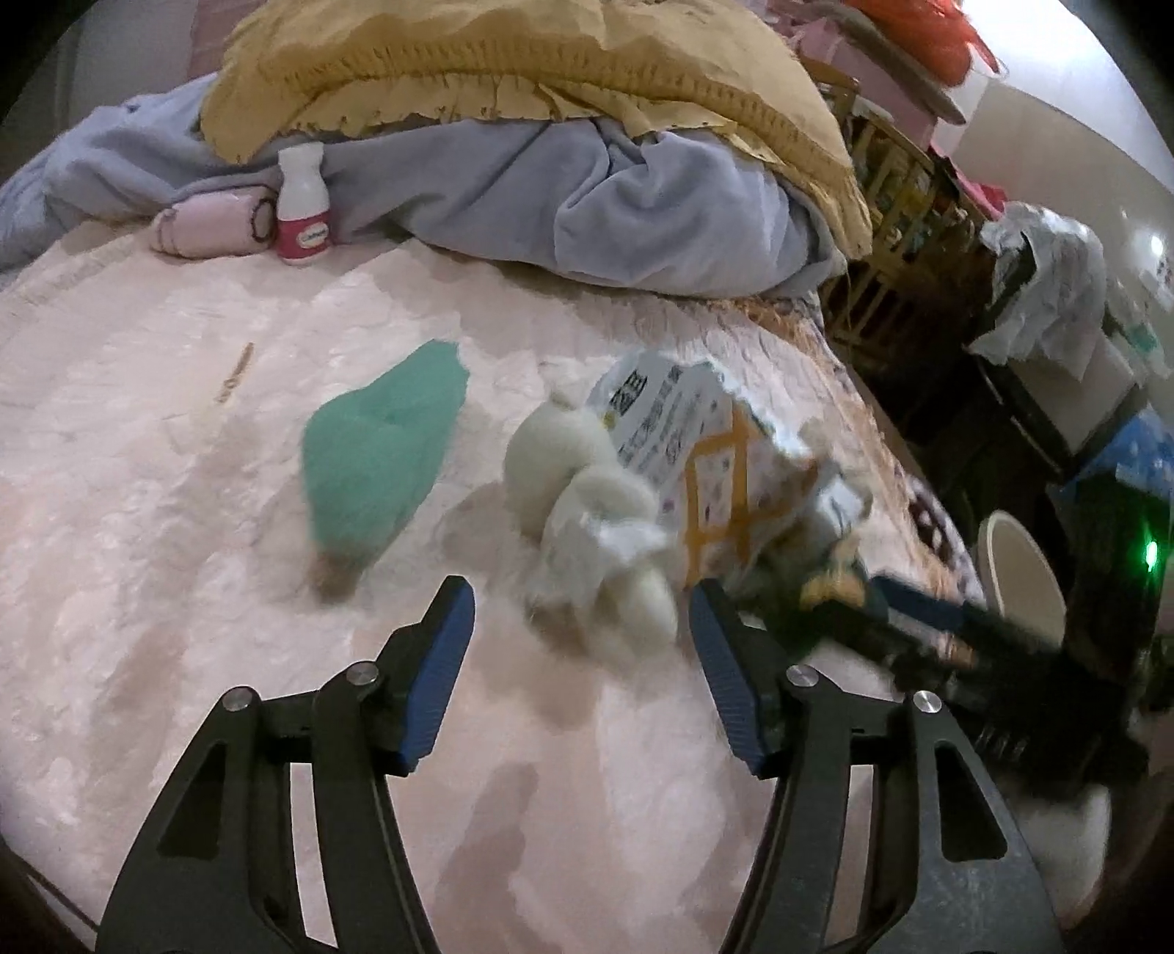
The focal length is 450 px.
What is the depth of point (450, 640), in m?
0.10
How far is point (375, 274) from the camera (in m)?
0.28
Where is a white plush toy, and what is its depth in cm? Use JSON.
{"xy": [609, 564], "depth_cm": 14.3}
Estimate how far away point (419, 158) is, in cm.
26.5
